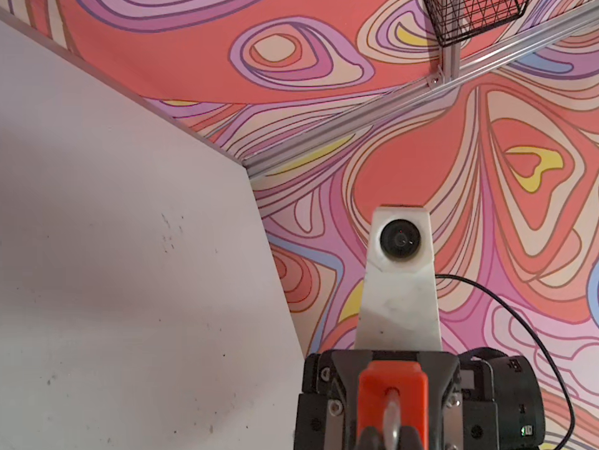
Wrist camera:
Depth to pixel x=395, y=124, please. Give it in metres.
0.84 metres
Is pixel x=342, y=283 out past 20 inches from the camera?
Yes
